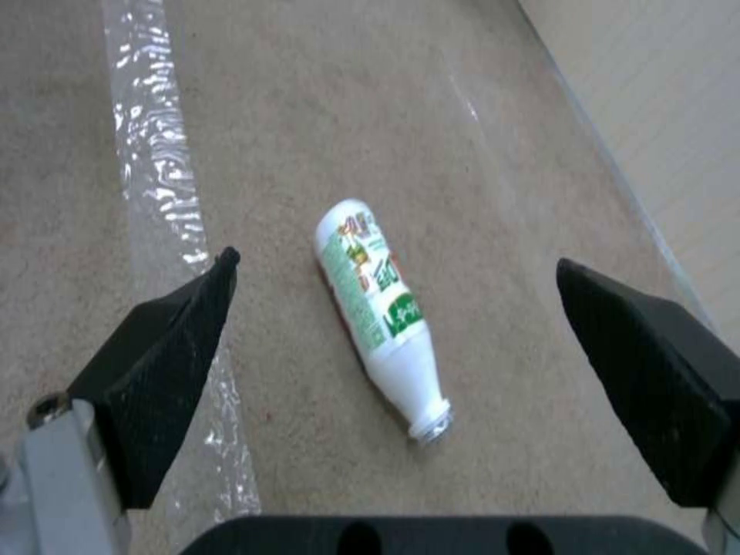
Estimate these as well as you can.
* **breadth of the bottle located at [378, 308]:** 5.2 centimeters.
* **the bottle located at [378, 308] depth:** 26.8 centimeters.
